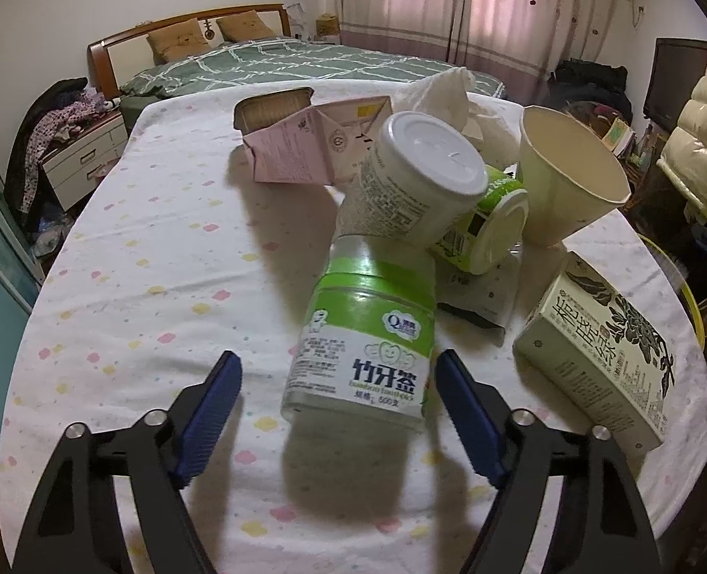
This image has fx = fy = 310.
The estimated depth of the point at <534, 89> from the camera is 1.982 meters.
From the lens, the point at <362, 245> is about 0.117 meters away.
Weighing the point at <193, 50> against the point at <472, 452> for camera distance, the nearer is the point at <472, 452>.
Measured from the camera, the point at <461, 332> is 0.154 meters away.
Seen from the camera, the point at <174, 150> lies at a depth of 0.265 meters.
